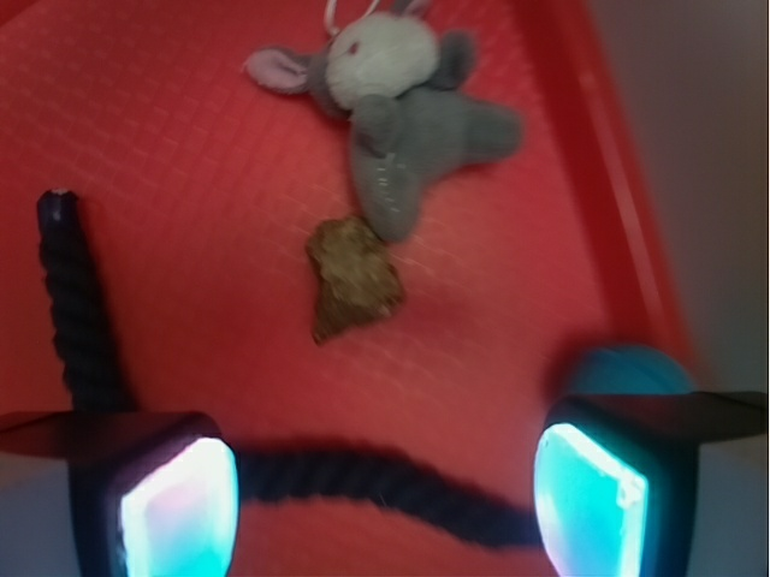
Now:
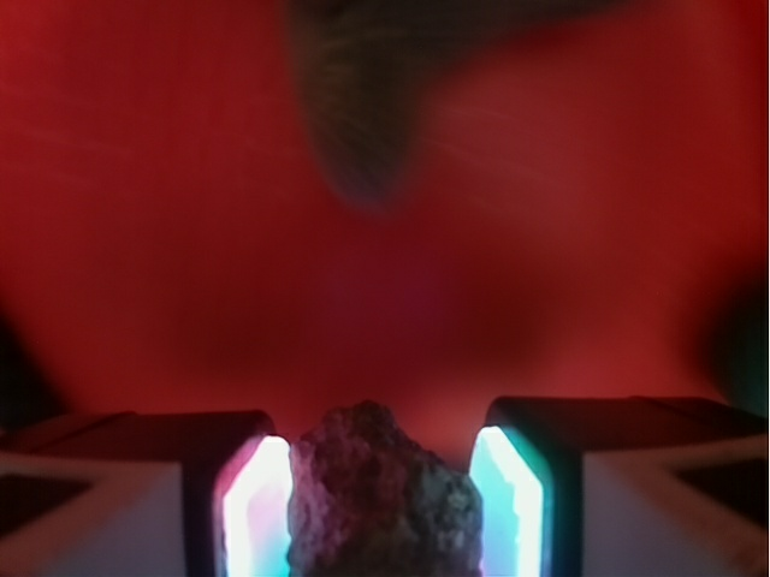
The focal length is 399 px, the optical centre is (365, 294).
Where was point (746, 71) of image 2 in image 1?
[588, 214]
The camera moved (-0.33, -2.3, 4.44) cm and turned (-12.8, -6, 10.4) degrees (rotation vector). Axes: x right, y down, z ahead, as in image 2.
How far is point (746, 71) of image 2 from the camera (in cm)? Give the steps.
Match in image 1: (588, 214)
Lens distortion: too large to triangulate
Depth by eye ≈ 8.2 cm
